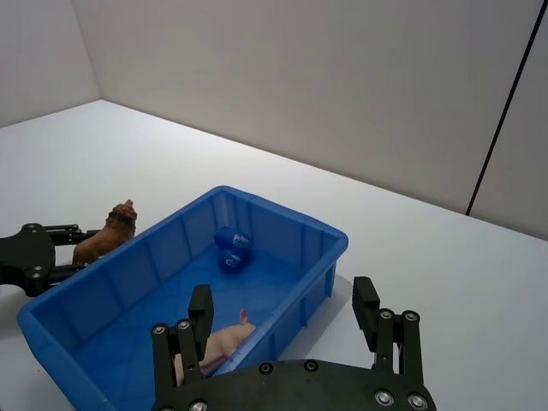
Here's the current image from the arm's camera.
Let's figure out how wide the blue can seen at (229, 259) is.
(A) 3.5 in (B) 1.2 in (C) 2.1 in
B

